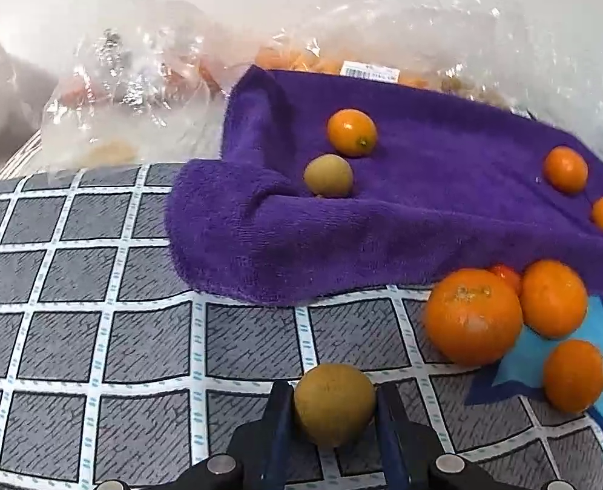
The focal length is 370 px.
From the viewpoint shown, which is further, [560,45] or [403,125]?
[560,45]

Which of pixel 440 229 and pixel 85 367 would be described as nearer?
pixel 85 367

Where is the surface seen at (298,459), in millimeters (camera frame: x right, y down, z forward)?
(-2, 68, 105)

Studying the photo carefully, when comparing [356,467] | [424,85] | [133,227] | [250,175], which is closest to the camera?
[356,467]

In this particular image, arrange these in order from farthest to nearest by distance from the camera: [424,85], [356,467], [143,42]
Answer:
1. [424,85]
2. [143,42]
3. [356,467]

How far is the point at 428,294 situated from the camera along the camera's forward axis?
166 mm

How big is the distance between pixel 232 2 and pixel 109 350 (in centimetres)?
41.8

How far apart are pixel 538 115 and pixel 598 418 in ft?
1.14

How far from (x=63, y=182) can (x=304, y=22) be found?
285mm

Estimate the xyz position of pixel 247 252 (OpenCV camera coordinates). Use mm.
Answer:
(-19, 3, 131)

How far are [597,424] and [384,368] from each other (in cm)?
10.8

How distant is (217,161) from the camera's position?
14.2cm

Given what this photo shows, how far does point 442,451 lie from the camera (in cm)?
7.6

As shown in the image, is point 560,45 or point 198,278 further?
point 560,45

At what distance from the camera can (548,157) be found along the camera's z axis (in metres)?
0.27

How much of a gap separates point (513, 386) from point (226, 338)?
0.390ft

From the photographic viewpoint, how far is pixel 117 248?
16.8cm

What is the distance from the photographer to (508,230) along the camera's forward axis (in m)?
0.15

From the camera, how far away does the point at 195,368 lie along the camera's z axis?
4.93 inches

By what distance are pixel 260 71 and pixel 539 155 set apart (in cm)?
27.2

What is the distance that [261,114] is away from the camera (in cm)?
21.1

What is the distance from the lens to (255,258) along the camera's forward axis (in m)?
0.13

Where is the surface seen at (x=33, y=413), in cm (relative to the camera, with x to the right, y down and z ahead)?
(-10.4, 5.8, 10.3)
